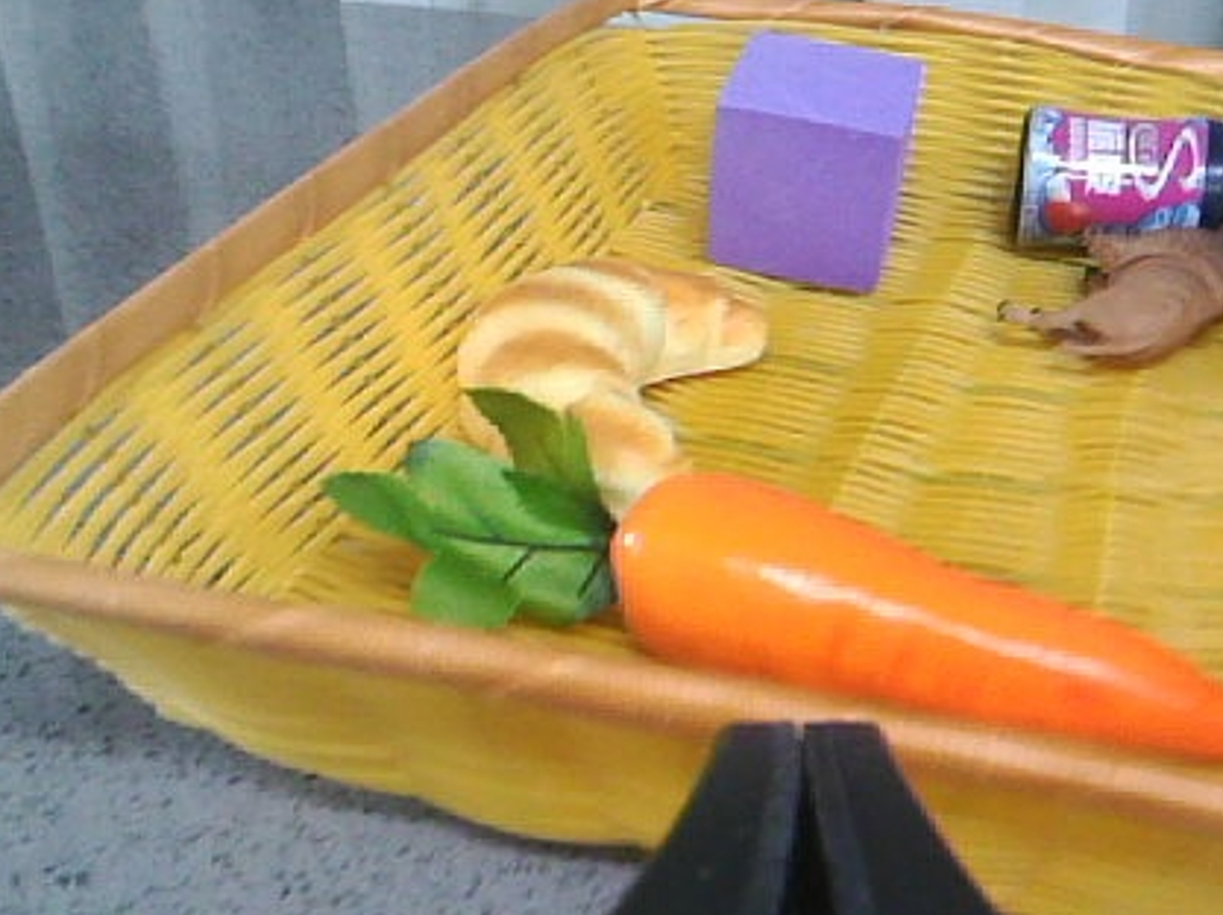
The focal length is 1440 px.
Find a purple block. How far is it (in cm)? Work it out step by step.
Position in the image: (813, 136)
Edge pixels: (784, 278), (830, 42)
Apparent span = sqrt((830 - 784)^2 + (278 - 42)^2) = 240 px
Actual span: about 8.0 cm
Distance from the camera = focal length * actual span / apparent span = 1440 * 8.0 / 240 = 48.0 cm
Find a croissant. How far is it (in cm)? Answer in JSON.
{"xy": [579, 335], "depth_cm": 36.6}
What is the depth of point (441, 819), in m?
0.30
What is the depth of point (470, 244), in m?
0.42
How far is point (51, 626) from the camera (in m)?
0.25
